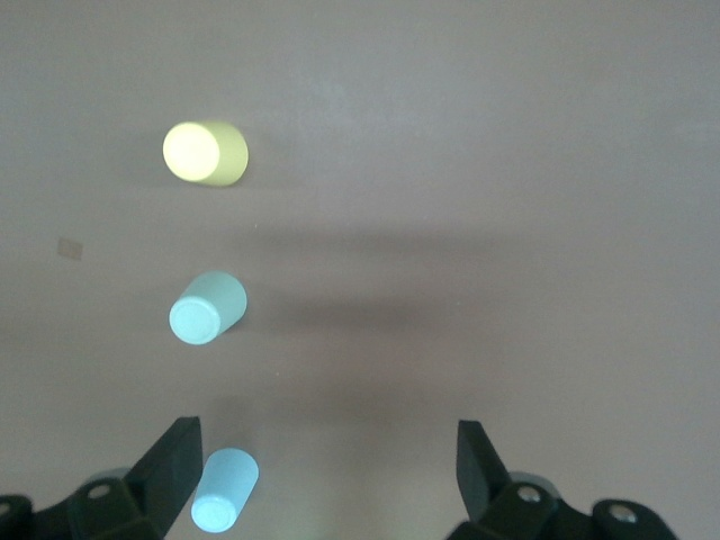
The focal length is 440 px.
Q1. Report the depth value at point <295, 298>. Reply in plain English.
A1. That's 55.7 centimeters.

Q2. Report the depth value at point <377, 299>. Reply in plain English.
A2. That's 55.8 centimeters.

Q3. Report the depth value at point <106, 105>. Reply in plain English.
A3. That's 50.1 centimeters.

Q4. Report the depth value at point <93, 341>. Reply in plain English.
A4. That's 56.9 centimeters.

